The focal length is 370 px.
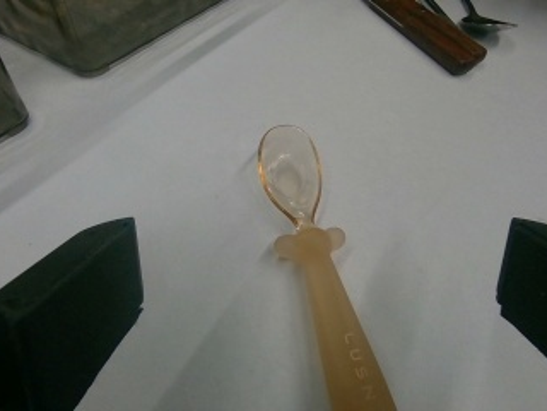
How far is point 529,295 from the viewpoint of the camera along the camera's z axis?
0.074m

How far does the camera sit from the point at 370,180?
0.578 ft

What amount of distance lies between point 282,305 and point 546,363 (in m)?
0.098

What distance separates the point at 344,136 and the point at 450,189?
0.059m

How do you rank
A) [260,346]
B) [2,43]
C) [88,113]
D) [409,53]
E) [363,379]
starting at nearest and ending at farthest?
[363,379] < [260,346] < [88,113] < [2,43] < [409,53]

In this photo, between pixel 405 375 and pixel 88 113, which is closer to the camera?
pixel 405 375

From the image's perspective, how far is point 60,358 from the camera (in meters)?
0.059

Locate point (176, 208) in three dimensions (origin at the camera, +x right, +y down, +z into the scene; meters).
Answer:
(-0.040, 0.001, 0.157)

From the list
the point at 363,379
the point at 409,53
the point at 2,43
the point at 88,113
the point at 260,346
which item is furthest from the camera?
the point at 409,53

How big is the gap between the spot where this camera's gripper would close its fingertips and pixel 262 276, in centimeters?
3.9

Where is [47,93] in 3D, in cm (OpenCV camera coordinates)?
(-11.6, -5.7, 19.3)

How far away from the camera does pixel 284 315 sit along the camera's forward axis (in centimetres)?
13.3

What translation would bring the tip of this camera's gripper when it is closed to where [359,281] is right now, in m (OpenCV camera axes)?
(0.020, 0.022, 0.031)

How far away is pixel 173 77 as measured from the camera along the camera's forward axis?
209 millimetres

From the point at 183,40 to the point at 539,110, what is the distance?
22.6 cm

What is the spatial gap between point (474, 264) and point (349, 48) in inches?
6.39

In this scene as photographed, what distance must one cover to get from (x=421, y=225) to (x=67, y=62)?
7.83 inches

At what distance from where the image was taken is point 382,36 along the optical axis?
26.0cm

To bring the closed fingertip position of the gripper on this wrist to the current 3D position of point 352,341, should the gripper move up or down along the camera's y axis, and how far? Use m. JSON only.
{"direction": "down", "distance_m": 0.034}

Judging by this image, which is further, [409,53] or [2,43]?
[409,53]

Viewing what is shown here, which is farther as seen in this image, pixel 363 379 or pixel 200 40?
pixel 200 40

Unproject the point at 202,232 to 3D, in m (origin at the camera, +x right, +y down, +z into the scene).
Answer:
(-0.029, 0.011, 0.151)

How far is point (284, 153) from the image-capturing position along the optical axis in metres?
0.182

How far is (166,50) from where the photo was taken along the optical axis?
8.83 inches

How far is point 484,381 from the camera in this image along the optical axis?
125 mm

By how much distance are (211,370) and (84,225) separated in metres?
0.076

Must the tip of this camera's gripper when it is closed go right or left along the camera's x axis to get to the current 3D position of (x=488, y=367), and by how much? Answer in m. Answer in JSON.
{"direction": "right", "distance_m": 0.063}
